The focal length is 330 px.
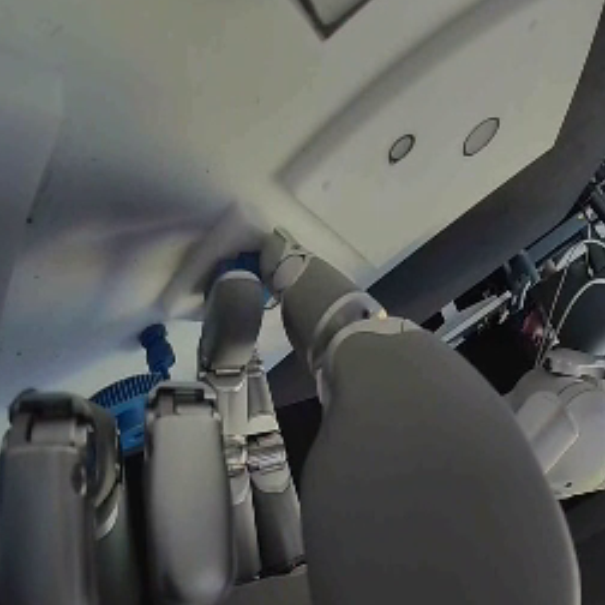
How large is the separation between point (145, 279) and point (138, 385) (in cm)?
7.1

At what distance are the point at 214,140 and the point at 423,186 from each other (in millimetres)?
106

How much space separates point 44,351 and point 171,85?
9.7 centimetres

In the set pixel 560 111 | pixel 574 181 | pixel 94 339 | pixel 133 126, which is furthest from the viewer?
pixel 574 181

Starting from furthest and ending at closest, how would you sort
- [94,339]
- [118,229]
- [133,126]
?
[94,339] → [118,229] → [133,126]

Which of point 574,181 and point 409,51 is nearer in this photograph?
point 409,51

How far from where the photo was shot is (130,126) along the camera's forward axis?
0.07m

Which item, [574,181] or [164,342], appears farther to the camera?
[574,181]

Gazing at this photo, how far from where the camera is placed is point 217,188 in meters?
0.11

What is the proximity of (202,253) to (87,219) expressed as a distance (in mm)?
45

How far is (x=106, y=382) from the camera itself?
0.15 metres

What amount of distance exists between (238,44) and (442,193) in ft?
0.45

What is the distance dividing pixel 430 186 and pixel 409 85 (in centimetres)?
6.9

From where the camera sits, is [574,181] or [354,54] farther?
[574,181]

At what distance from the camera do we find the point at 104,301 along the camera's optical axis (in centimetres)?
11.2

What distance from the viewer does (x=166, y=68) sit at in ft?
0.22

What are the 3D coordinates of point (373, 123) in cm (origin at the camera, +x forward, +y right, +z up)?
(10.5, 2.3, 5.0)

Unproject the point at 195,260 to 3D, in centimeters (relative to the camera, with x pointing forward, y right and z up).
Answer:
(12.2, -4.1, 1.4)

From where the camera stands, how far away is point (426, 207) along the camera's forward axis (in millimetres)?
176

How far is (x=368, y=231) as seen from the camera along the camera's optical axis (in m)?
0.17

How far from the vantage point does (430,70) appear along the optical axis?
96mm

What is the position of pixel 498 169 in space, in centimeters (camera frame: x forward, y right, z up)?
(18.2, 12.2, 7.3)

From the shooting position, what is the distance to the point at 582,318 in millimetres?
1007
